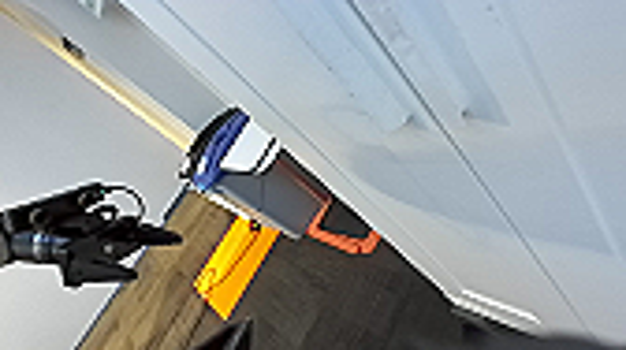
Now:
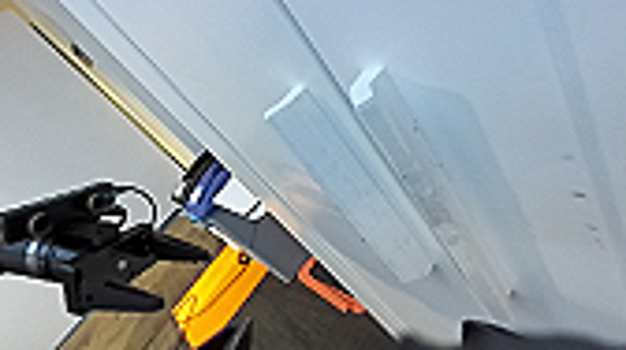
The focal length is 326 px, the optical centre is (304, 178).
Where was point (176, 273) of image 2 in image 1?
[193, 252]
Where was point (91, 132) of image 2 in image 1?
[93, 121]
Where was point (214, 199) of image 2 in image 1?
[221, 163]
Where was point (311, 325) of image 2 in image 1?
[325, 271]
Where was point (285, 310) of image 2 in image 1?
[299, 264]
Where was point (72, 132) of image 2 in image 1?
[75, 123]
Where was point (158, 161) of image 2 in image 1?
[160, 144]
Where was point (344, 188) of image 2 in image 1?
[330, 47]
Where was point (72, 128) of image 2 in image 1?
[74, 120]
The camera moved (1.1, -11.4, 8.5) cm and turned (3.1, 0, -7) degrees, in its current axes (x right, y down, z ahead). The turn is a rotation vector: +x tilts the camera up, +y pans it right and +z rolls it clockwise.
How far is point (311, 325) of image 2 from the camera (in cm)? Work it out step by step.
Match in image 1: (325, 271)
Lens distortion: small
Corrected for the turn = (325, 271) rotated by (-3.1, 0, 7) degrees = (313, 292)
Shift in y = 292 - 325 = -33 px
Pixels from centre = 292 - 178 = 114 px
Depth = (focal length × move down - pixels from centre × move ahead) / shift = (326 × (-11.4) - 114 × 8.5) / (-33) = (-3716.4 - 969) / (-33) = -4685.4 / (-33) = 142.0 cm
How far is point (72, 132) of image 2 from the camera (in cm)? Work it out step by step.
Match in image 1: (75, 123)
Lens distortion: small
Corrected for the turn = (75, 123) rotated by (-3.1, 0, 7) degrees = (85, 114)
Shift in y = 114 - 132 = -18 px
Pixels from centre = 114 - 178 = -64 px
Depth = (focal length × move down - pixels from centre × move ahead) / shift = (326 × (-11.4) - (-64) × 8.5) / (-18) = (-3716.4 - (-544)) / (-18) = -3172.4 / (-18) = 176.2 cm
